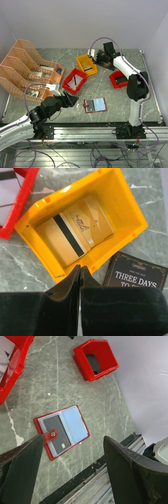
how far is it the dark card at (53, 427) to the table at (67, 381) 0.174 m
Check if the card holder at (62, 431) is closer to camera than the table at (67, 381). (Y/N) Y
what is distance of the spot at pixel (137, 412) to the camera 0.749 m
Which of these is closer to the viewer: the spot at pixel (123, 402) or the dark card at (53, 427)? The dark card at (53, 427)
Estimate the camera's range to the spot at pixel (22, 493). 0.086 m
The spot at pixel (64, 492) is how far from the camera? 0.319 m
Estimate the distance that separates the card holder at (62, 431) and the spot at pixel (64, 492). 0.145 m
